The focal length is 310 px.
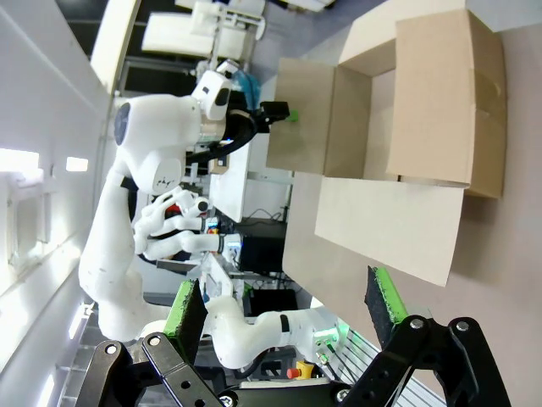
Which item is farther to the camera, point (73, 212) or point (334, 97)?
point (73, 212)

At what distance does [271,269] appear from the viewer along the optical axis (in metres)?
2.143

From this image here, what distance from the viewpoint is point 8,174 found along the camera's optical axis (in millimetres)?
1776

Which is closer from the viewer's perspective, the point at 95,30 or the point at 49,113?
the point at 49,113

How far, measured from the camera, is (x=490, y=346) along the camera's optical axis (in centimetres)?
33.5

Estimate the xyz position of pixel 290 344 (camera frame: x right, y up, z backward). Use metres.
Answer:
(0.060, -0.423, -0.900)

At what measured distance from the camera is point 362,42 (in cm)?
54.3

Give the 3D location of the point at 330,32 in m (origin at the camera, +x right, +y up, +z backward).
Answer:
(0.478, 1.428, -2.187)

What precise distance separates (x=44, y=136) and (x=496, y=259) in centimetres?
324.6

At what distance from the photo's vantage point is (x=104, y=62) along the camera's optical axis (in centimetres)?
390.8

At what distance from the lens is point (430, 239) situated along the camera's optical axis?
14.19 inches

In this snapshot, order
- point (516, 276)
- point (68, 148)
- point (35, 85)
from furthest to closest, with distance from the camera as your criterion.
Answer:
point (68, 148) → point (35, 85) → point (516, 276)

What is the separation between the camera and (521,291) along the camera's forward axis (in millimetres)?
307

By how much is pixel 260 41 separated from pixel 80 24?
3.228 meters

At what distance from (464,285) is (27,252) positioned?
3.100 metres

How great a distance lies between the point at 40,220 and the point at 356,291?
3.007 meters

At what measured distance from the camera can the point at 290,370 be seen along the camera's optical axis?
1008 millimetres

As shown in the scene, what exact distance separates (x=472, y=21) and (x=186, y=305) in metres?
0.461

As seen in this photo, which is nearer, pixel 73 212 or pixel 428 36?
pixel 428 36

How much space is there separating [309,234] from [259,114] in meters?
0.433

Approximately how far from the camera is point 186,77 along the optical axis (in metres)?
4.198

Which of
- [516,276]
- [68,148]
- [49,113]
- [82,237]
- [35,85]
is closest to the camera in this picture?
[516,276]

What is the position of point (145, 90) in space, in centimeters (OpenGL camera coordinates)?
(-185.7, 174.2, -404.0)
